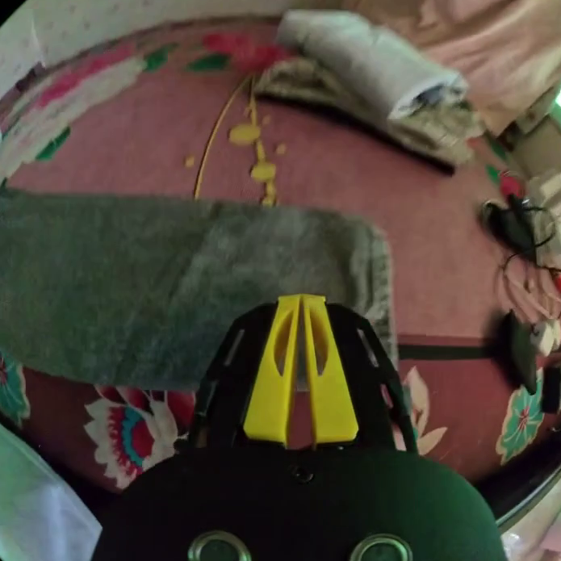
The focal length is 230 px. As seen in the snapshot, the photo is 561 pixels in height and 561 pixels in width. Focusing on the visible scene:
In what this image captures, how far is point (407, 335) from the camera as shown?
31.8 cm

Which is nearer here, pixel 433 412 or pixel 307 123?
pixel 433 412

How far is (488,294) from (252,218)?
508 millimetres

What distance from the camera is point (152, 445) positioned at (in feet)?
0.777

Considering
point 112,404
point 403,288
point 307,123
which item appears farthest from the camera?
point 307,123

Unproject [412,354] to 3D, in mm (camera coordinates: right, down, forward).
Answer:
(211, 116, 309)

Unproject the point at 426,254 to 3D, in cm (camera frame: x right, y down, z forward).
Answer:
(27.5, -5.4, 37.2)

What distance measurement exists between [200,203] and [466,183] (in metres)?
0.673

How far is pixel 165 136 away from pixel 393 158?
51.7cm

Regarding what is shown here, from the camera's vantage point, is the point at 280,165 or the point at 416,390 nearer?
the point at 416,390

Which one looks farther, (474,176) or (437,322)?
(474,176)

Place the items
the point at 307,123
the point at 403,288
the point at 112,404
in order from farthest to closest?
1. the point at 307,123
2. the point at 403,288
3. the point at 112,404

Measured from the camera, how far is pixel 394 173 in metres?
0.437

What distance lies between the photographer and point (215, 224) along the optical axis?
0.326 meters

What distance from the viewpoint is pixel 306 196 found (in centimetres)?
38.6

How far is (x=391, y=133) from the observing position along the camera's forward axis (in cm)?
44.5

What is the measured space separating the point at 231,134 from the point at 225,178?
13.6cm

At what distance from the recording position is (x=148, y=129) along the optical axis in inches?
16.19

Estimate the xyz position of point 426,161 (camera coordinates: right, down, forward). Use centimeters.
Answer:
(37.3, -32.1, 47.2)

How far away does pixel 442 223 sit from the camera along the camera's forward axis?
1.326ft

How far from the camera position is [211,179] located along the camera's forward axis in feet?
1.262

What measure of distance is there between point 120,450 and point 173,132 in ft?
1.950

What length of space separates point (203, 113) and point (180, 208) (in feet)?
1.011
